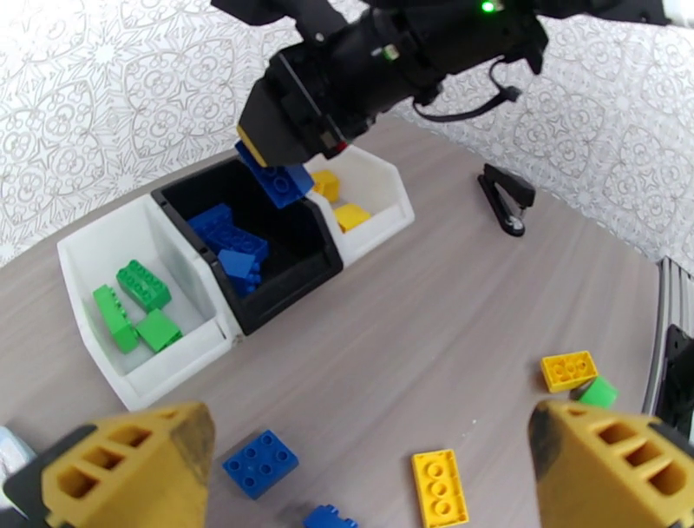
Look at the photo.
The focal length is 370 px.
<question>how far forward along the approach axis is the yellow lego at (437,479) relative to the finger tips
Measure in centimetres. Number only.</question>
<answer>6.4</answer>
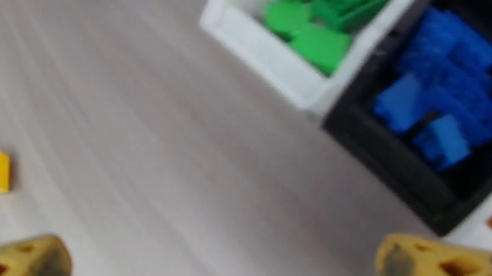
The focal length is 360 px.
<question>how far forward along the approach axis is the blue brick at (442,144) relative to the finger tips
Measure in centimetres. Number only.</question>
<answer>9.7</answer>
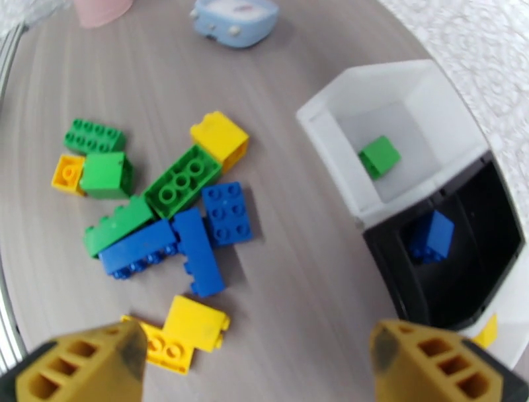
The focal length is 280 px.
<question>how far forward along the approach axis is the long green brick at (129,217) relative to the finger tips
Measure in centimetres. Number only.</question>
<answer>10.9</answer>
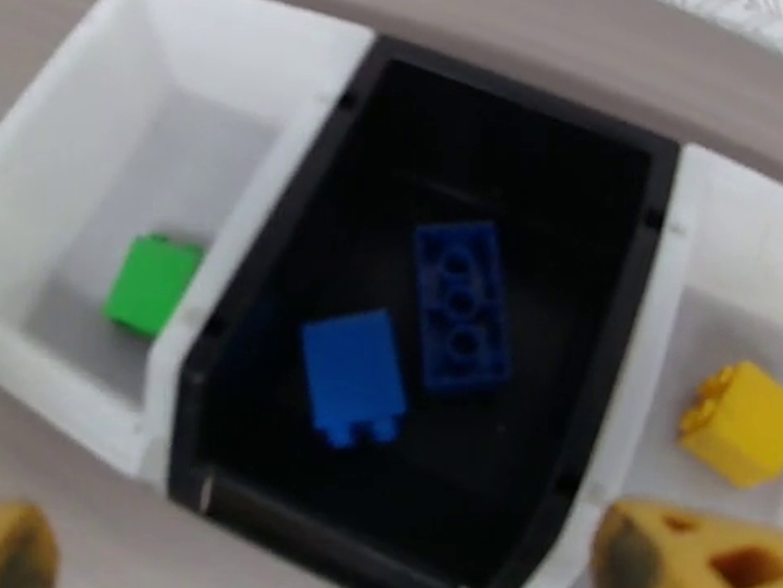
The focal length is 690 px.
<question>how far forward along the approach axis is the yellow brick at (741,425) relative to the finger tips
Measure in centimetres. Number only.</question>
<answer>9.1</answer>
